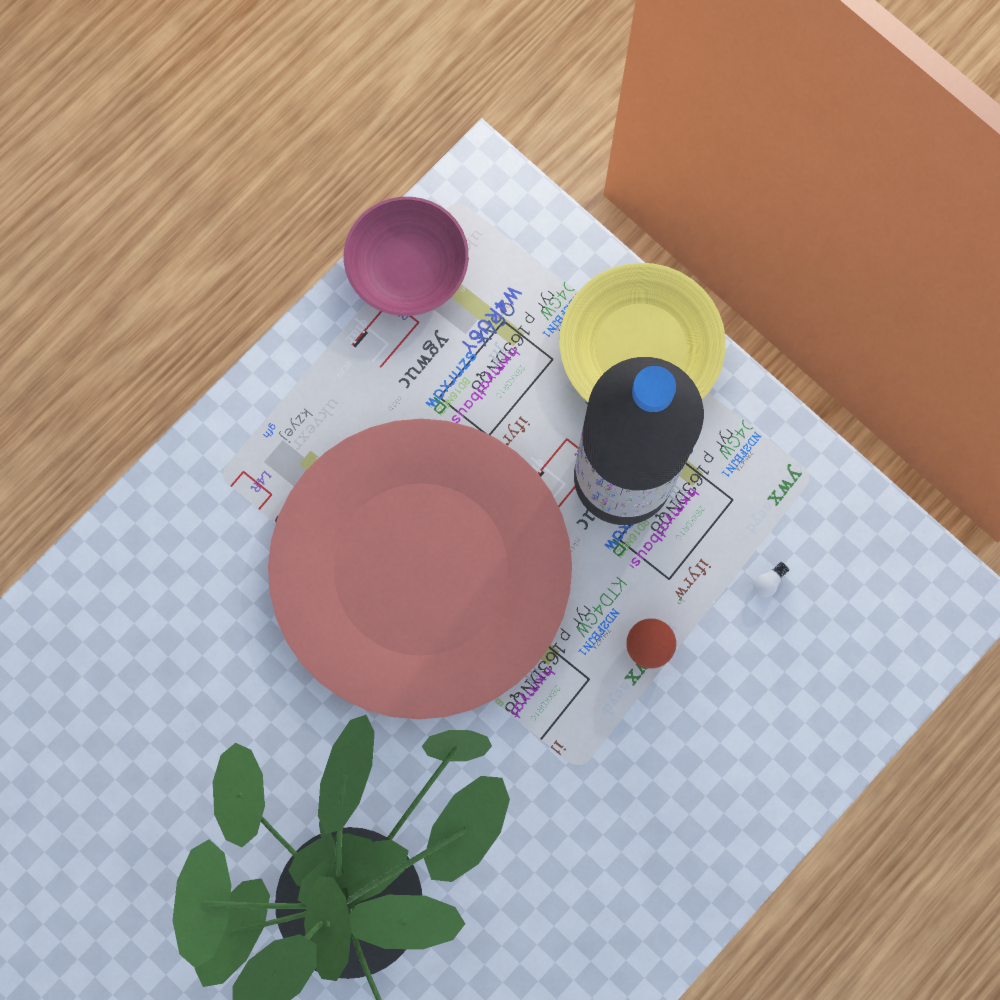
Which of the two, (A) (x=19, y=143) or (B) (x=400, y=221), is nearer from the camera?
(B) (x=400, y=221)

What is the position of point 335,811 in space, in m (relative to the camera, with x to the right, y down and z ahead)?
(-0.114, 0.216, 1.190)

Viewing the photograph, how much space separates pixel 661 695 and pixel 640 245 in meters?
0.921

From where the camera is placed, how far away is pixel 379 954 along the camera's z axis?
1338 millimetres

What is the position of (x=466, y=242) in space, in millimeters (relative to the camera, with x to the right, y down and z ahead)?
(-30, -230, 1530)

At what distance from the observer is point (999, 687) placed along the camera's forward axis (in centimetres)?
214.1

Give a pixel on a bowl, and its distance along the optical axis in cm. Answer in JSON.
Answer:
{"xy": [406, 256], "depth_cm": 155.3}

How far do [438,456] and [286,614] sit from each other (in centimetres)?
19.2

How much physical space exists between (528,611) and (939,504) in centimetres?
88.8

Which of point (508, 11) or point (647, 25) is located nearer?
point (647, 25)

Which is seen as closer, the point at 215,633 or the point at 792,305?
the point at 215,633

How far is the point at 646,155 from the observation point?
2.041 m

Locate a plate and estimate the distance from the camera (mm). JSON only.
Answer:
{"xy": [420, 568], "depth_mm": 1498}

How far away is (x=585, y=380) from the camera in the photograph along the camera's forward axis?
151.9 centimetres

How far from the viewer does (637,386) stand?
121.3cm

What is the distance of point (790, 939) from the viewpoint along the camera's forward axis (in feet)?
6.831

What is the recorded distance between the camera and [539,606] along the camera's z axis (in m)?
1.483

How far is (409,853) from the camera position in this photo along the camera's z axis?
4.776ft

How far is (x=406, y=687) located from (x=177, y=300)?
0.938 m
